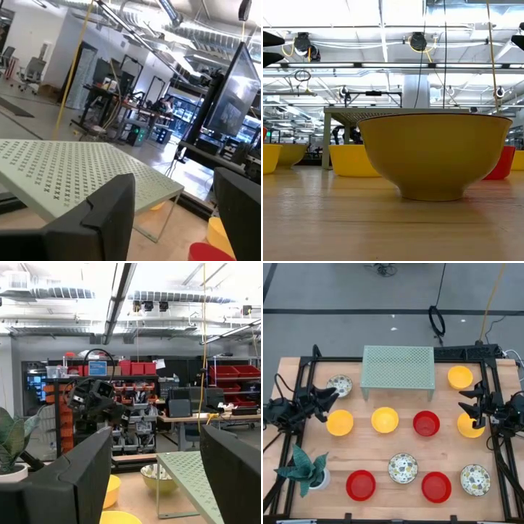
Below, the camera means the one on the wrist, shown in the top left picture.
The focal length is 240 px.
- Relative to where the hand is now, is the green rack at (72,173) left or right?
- left
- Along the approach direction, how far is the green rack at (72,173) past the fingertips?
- 19.3 centimeters
